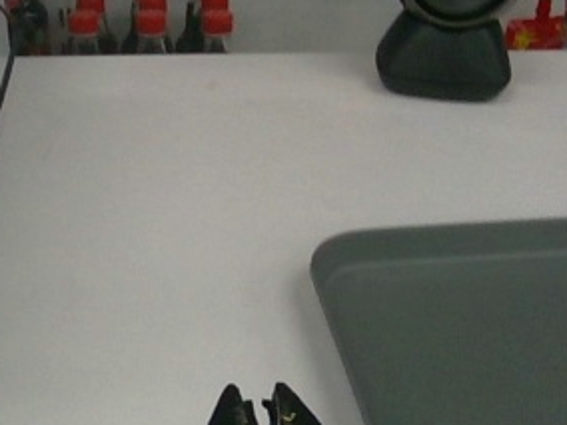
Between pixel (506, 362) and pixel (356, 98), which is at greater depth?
pixel (356, 98)

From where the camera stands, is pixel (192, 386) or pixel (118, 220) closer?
pixel (192, 386)

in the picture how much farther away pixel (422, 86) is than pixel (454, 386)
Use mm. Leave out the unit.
264

